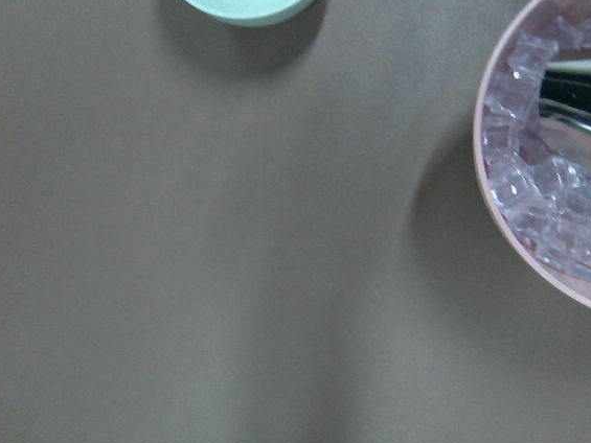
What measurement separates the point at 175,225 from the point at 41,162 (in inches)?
4.98

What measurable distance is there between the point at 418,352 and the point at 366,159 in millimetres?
150

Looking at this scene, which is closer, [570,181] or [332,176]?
[570,181]

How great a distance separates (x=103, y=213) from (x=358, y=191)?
206 millimetres

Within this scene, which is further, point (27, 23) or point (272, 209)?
point (27, 23)

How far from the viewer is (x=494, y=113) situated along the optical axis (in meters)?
0.300

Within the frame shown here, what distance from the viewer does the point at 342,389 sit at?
366 millimetres

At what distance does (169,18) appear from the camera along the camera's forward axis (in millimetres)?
391

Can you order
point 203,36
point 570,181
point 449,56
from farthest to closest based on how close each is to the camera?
point 203,36 → point 449,56 → point 570,181

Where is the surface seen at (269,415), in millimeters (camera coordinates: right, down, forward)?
(-20, 148, 373)

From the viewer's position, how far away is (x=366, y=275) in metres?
0.365

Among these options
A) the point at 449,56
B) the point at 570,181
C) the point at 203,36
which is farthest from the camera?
the point at 203,36

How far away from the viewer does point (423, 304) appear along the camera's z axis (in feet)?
1.176

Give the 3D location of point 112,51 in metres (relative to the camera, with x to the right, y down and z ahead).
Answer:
(-0.149, -0.139, 0.397)

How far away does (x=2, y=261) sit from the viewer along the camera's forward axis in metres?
0.407

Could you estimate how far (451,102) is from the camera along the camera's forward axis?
14.10 inches

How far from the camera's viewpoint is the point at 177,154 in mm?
388

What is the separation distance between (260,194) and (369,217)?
86mm

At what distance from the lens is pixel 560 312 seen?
1.132 feet

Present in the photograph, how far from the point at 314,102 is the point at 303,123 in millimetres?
18

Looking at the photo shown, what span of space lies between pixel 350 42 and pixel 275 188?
127 millimetres

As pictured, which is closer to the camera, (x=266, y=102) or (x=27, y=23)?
(x=266, y=102)

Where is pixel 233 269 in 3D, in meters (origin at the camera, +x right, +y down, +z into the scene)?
(-0.048, 0.037, 0.379)
